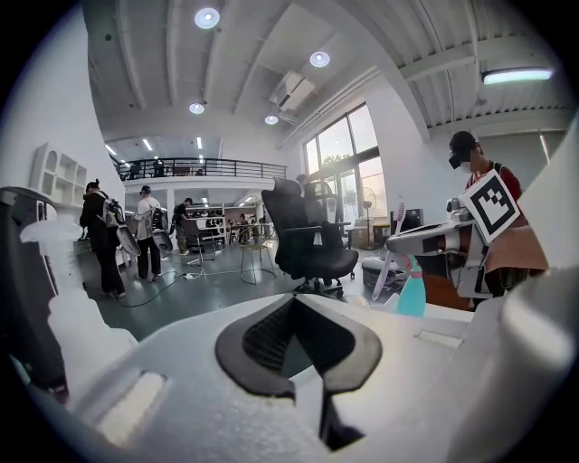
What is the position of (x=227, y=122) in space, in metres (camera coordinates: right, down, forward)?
(-2.742, -4.654, 4.717)

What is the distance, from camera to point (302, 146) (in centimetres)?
554.1

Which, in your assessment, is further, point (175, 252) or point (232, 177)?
point (232, 177)

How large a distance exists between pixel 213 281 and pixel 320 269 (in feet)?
5.442

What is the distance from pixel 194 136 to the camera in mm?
4407

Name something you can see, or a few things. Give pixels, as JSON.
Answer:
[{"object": "toothbrush", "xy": [389, 254]}]

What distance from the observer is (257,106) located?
4.369 metres

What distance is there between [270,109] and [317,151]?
2.695 m

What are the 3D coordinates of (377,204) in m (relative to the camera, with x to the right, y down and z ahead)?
(2.475, -0.704, 3.479)

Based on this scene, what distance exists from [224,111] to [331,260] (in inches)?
280.92

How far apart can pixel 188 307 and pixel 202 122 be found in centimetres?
668.8

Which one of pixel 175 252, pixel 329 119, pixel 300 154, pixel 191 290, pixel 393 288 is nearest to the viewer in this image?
pixel 393 288

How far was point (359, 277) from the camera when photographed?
159.3cm

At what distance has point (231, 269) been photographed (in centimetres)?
219.7

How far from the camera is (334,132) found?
439.1 centimetres

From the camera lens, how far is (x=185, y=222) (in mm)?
2478

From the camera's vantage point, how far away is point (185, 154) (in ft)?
17.290

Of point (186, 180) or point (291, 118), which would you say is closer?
point (186, 180)
